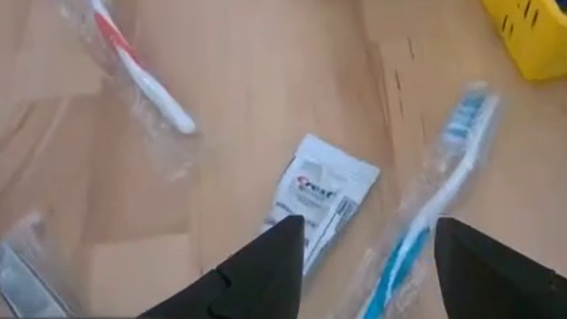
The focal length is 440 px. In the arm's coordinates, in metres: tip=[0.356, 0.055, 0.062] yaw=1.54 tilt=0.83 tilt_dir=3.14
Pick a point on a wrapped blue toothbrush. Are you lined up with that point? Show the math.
Wrapped blue toothbrush: pixel (411, 243)
Where the gripper would land if lowered straight down: (368, 290)
Error right in the image: about 0.018 m
Error up in the image: about 0.019 m
Image right, in the arm's axes = (cos(yaw), sin(yaw)) = (cos(1.54), sin(1.54)) = (0.031, 1.000)
Image up, in the arm's axes = (-sin(yaw), cos(yaw)) = (-1.000, 0.031)
Move = error right * image right + error up * image up = 0.018 * (0.031, 1.000) + 0.019 * (-1.000, 0.031) = (-0.018, 0.019) m
New position = tip + move = (0.356, 0.055) + (-0.018, 0.019) = (0.338, 0.074) m
Length of the move = sqrt((-0.018)^2 + 0.019^2) = 0.026 m
Lined up (within 0.02 m)? 0.026 >= 0.02, so no
